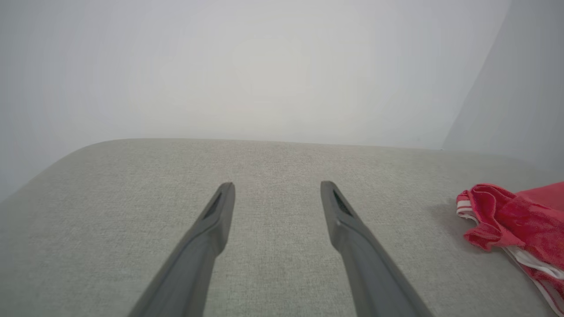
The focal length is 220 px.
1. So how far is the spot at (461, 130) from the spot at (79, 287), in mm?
981
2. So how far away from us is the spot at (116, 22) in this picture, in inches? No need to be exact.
18
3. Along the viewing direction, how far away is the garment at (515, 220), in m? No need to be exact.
0.24
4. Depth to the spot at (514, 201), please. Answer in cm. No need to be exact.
24
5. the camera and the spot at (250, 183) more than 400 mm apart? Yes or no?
No.
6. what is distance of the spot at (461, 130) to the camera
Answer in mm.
726
